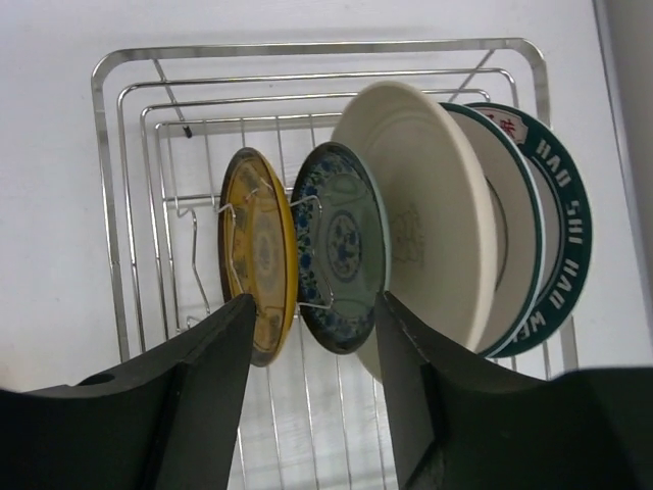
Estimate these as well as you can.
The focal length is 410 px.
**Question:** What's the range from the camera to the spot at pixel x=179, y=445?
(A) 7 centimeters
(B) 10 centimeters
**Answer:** (A)

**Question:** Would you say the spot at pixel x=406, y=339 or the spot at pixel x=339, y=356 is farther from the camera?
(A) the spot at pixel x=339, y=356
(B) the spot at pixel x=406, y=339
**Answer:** (A)

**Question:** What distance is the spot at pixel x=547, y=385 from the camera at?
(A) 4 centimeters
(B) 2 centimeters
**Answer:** (A)

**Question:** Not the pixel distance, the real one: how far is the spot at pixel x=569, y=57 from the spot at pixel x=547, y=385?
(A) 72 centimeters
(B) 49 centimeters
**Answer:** (B)

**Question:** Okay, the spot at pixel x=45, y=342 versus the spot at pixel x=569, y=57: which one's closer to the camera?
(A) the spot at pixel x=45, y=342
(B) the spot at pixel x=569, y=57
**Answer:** (A)

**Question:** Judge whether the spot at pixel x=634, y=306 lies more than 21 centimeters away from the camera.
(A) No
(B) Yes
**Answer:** (B)

